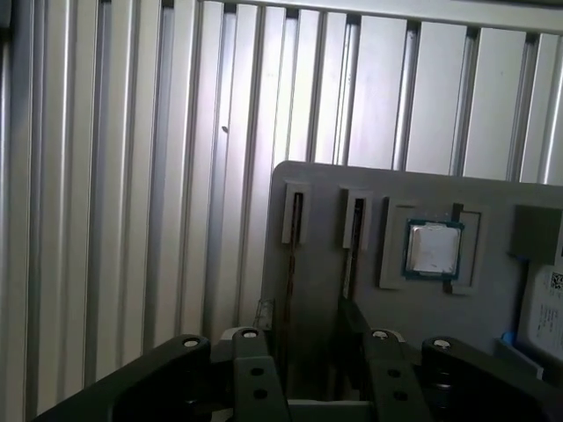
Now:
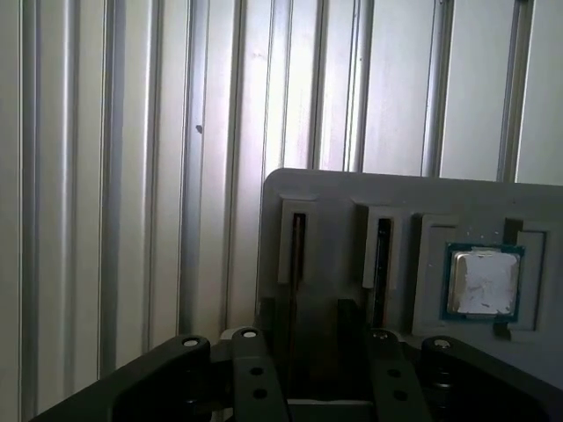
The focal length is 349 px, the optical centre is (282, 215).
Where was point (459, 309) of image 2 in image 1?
[414, 268]
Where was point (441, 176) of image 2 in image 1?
[407, 170]
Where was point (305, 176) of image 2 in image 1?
[303, 166]
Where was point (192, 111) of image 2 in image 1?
[220, 116]
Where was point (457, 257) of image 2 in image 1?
[414, 229]
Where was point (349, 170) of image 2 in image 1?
[337, 164]
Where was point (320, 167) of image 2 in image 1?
[316, 161]
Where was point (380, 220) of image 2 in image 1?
[356, 199]
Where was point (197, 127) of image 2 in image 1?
[223, 127]
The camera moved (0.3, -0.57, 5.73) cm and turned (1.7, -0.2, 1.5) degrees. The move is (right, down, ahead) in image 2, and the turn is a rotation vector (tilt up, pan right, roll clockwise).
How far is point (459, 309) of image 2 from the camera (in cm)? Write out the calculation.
Same point in image 1: (414, 268)
Lens distortion: small
With the camera's turn undone = (414, 268) rotated by (-1.7, 0.2, -1.5) degrees = (418, 275)
Parallax in x = 418 - 459 = -41 px
Pixels from centre = 418 - 282 = 136 px
Depth = (focal length · move right - pixels from centre · move ahead) / parallax = (349 · 0.3 - 136 · 5.73) / (-41) = (104.7 - 779.28) / (-41) = -674.58 / (-41) = 16.5 cm
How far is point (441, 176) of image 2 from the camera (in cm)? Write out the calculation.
Same point in image 1: (407, 170)
Lens distortion: small
With the camera's turn undone = (407, 170) rotated by (-1.7, 0.2, -1.5) degrees = (407, 177)
Parallax in x = 407 - 441 = -34 px
Pixels from centre = 407 - 282 = 125 px
Depth = (focal length · move right - pixels from centre · move ahead) / parallax = (349 · 0.3 - 125 · 5.73) / (-34) = (104.7 - 716.25) / (-34) = -611.55 / (-34) = 18.0 cm
